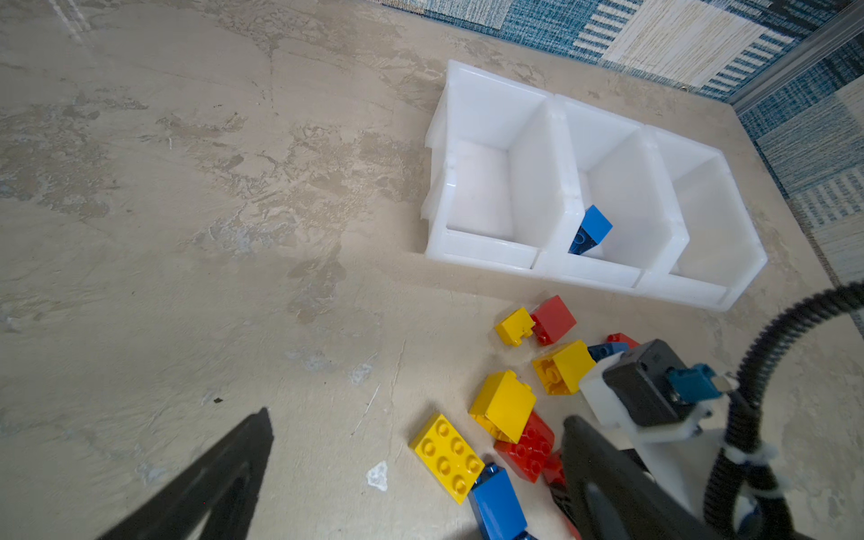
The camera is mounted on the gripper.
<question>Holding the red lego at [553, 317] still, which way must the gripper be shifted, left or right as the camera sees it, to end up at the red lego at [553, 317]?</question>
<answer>right</answer>
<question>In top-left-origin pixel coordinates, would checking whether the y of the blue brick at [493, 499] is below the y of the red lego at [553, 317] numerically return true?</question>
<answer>no</answer>
